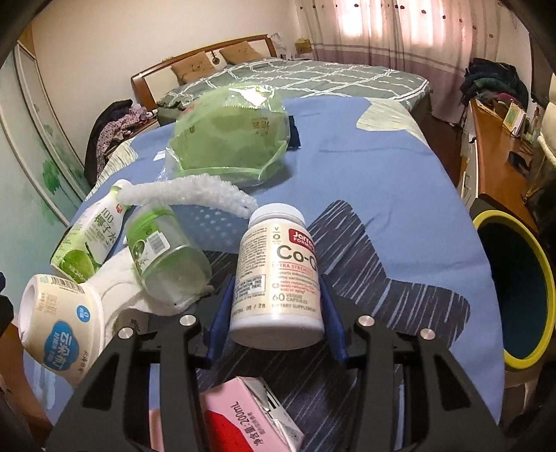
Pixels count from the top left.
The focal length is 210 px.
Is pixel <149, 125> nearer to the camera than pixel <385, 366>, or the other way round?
It looks like pixel <385, 366> is nearer.
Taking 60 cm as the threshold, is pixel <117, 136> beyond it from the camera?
yep
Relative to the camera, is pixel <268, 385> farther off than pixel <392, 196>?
nope
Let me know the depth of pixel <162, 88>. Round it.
I'd say 166 cm.
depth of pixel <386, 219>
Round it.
Close to 16 cm.
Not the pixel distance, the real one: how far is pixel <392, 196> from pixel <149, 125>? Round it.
Close to 207 cm.
